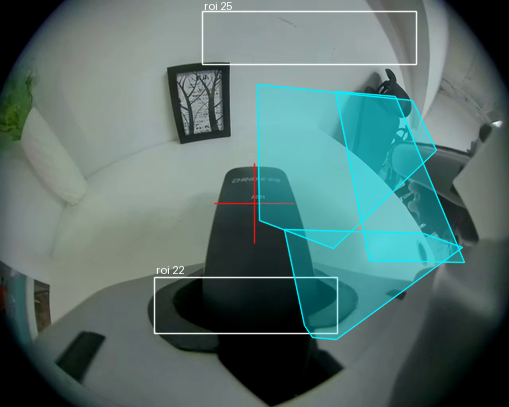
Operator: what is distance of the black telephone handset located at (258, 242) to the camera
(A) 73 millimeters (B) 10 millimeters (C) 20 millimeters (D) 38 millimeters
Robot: (A)
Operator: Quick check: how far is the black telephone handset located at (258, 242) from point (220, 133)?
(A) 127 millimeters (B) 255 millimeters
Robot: (B)
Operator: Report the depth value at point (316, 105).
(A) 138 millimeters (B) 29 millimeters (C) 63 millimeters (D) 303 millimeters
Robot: (D)
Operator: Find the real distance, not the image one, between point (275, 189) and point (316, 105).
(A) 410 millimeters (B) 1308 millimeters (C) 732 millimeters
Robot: (A)
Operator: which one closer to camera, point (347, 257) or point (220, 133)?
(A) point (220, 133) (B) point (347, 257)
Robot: (B)
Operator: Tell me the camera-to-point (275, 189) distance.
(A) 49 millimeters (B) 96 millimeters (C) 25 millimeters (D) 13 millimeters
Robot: (B)
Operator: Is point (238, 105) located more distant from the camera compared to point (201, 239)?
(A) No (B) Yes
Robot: (B)
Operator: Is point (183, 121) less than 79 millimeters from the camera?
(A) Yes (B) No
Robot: (B)
